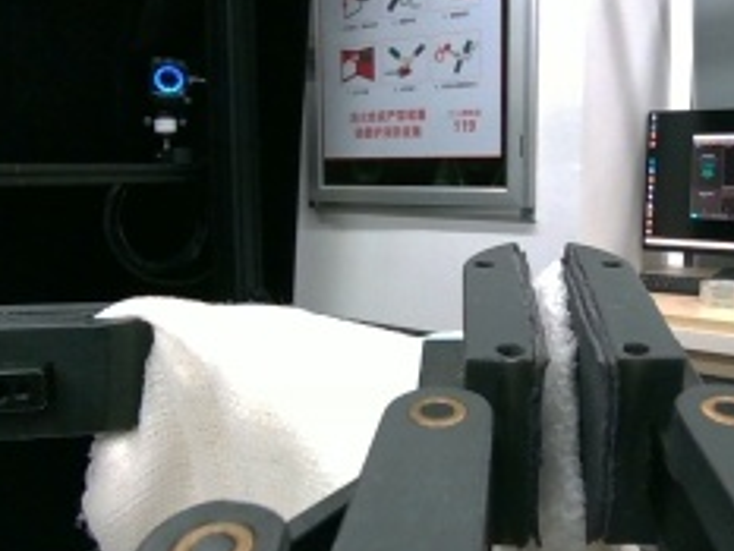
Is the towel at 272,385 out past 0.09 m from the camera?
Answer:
yep
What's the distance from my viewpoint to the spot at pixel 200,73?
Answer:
1.6 m, roughly.
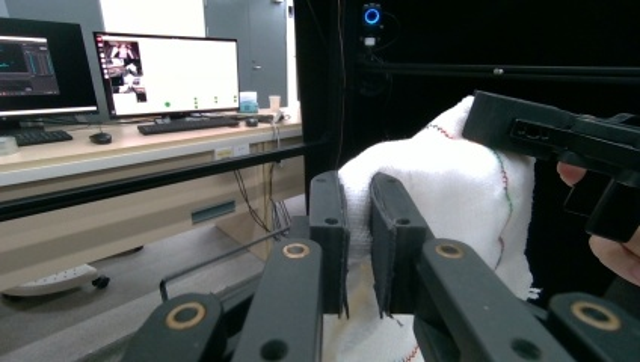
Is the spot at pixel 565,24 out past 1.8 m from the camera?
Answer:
nope
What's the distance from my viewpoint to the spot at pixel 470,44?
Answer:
1.1 m, roughly.
